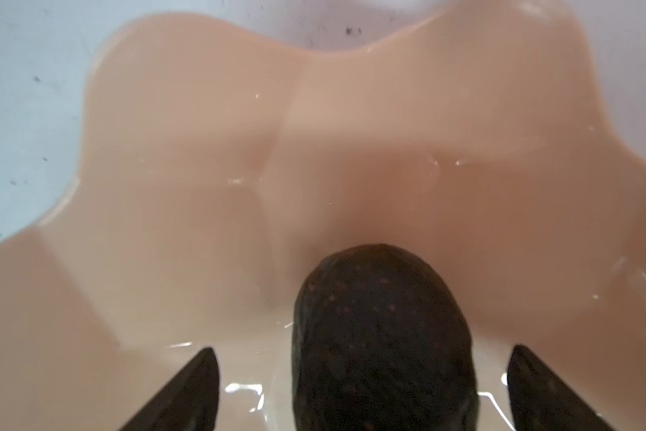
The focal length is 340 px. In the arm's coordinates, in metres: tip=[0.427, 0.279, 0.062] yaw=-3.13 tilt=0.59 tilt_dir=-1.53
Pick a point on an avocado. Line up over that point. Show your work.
Avocado: pixel (383, 331)
Going straight down, the gripper lands at: (356, 365)
Gap right in the picture ~ 0.007 m
Gap up in the picture ~ 0.011 m
Picture right, in the arm's axes = (cos(yaw), sin(yaw)) = (cos(-3.13), sin(-3.13)) = (-1.000, -0.012)
Picture up, in the arm's axes = (-sin(yaw), cos(yaw)) = (0.012, -1.000)
Move = gap right * picture right + gap up * picture up = 0.007 * (-1.000, -0.012) + 0.011 * (0.012, -1.000) = (-0.007, -0.011) m
Goal = tip + move = (0.427, 0.279) + (-0.007, -0.011) = (0.420, 0.268) m
Length of the move = sqrt((-0.007)**2 + (-0.011)**2) = 0.013 m
Lined up before the move (within 0.02 m)? 0.013 < 0.02, so yes
